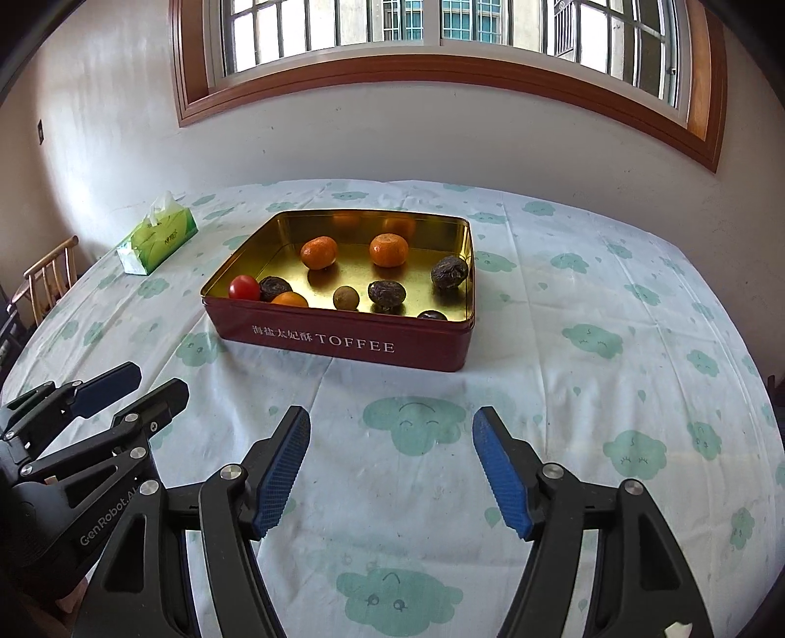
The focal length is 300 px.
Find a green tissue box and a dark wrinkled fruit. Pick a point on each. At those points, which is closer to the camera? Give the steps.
Green tissue box: at (170, 225), depth ≈ 37.7 cm
Dark wrinkled fruit: at (451, 271), depth ≈ 28.0 cm
Depths: 28.0 < 37.7
Closer to the camera: dark wrinkled fruit
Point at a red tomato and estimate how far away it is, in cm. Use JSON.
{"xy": [244, 286], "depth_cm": 24.4}
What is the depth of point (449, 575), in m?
0.128
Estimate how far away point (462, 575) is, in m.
0.128
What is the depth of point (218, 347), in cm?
25.3
